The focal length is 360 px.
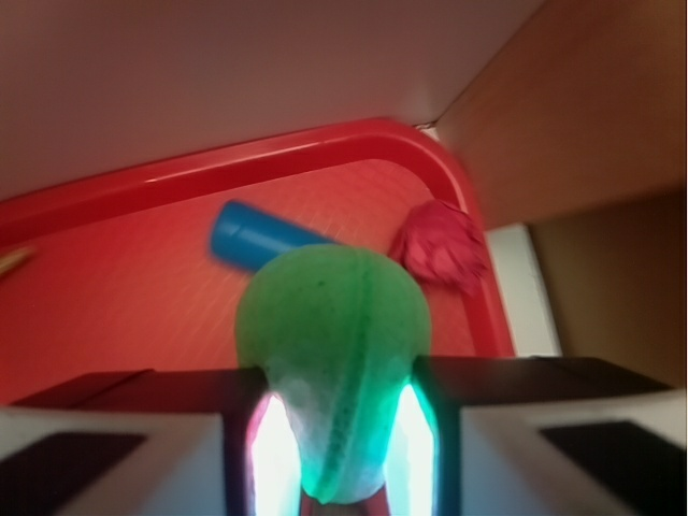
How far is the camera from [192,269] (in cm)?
20.2

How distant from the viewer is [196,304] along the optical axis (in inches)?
7.90

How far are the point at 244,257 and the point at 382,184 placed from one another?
0.327 feet

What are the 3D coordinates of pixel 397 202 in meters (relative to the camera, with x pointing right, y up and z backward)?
(0.043, 0.037, -0.219)

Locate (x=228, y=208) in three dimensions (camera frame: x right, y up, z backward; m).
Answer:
(-0.048, 0.027, -0.174)

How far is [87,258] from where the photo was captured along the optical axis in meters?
0.194

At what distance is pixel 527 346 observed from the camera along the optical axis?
226 millimetres

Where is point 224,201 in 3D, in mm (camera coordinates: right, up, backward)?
(-60, 36, -208)

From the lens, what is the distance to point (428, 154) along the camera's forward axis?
0.684 ft

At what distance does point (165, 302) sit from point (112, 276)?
3.3cm

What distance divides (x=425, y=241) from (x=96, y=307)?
18.6cm

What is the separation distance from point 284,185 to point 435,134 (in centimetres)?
10.4

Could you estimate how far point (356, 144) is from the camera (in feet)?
0.684

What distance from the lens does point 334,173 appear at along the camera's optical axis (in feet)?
0.717

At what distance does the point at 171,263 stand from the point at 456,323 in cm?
17.3

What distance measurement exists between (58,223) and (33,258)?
2.6cm

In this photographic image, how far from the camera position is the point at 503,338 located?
20.2 cm

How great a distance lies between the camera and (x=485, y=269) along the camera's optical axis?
196mm
